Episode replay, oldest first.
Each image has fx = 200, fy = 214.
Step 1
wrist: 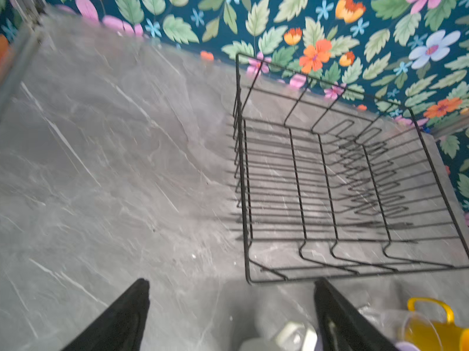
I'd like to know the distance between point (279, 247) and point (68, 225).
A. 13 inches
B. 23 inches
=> A. 13 inches
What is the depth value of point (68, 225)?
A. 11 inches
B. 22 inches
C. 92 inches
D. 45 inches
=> A. 11 inches
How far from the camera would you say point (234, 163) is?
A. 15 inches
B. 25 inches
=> A. 15 inches
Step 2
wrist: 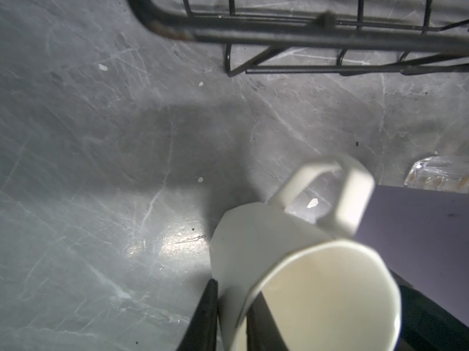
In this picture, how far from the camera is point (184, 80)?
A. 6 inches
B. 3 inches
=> A. 6 inches
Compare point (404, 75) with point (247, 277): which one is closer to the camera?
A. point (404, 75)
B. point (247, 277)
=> B. point (247, 277)
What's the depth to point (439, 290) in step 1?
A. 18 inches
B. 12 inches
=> A. 18 inches
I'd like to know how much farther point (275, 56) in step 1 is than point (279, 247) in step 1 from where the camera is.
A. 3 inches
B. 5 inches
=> B. 5 inches
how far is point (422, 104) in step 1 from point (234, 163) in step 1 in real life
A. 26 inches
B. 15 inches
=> A. 26 inches
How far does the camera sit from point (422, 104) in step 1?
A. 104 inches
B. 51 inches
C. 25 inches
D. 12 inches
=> C. 25 inches
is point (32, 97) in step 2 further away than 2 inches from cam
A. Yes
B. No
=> A. Yes
